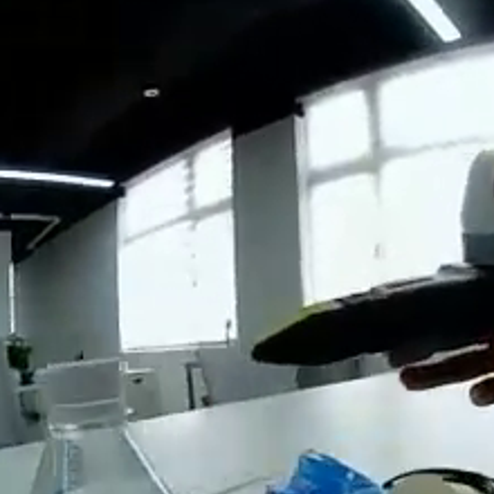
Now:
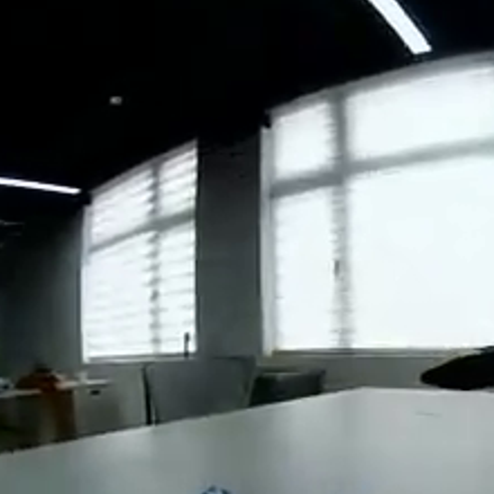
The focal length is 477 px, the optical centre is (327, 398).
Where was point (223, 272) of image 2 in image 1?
[263, 260]
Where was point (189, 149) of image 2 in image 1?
[223, 139]
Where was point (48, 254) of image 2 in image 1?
[83, 248]
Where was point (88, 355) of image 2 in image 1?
[128, 346]
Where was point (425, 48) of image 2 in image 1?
[454, 35]
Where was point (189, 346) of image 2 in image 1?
[231, 334]
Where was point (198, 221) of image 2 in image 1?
[236, 210]
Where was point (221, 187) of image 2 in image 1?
[257, 176]
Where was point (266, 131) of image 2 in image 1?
[299, 120]
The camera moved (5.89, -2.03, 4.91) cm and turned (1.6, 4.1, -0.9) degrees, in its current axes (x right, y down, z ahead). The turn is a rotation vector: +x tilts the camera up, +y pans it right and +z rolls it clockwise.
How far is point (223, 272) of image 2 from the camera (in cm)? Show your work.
Match in image 1: (263, 260)
Lens distortion: too large to triangulate
Estimated depth ~ 336.4 cm
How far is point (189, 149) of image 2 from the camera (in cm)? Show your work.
Match in image 1: (223, 139)
Lens distortion: too large to triangulate
Estimated depth ~ 355.1 cm
